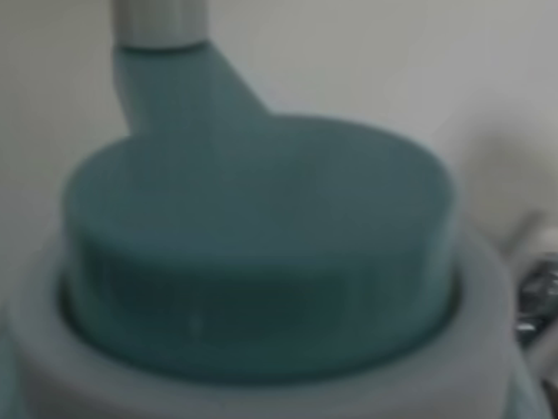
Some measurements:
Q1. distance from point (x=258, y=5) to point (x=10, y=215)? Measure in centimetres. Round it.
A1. Roughly 11 centimetres

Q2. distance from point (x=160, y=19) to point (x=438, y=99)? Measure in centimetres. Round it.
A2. Roughly 10 centimetres

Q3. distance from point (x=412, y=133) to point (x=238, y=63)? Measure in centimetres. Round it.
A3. Roughly 6 centimetres

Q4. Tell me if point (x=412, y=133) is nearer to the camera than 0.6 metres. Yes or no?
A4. Yes

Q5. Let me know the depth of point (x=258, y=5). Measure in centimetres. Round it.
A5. Roughly 29 centimetres

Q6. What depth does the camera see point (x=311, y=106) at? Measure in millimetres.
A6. Roughly 293 millimetres

